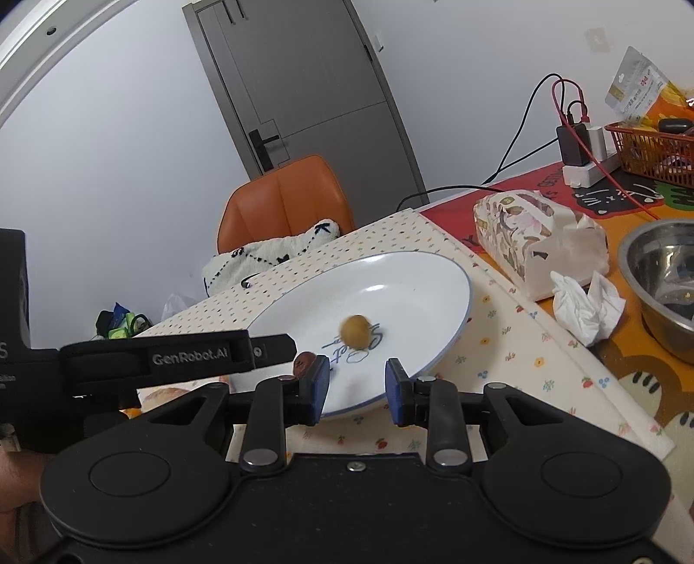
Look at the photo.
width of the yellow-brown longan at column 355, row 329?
roughly 0.024 metres
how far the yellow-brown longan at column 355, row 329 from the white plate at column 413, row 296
roughly 0.064 metres
